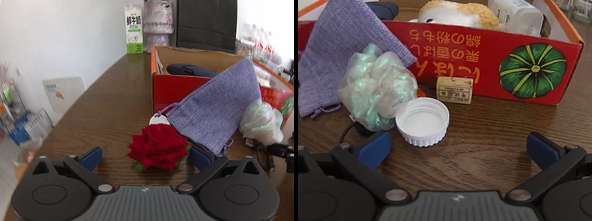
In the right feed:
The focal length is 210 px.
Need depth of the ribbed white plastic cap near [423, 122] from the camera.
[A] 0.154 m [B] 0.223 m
A
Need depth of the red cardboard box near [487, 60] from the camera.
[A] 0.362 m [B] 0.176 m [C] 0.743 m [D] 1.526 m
B
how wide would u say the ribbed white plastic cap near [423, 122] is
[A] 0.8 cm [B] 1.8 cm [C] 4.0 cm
C
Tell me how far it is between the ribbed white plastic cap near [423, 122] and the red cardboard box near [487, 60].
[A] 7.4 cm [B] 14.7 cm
A
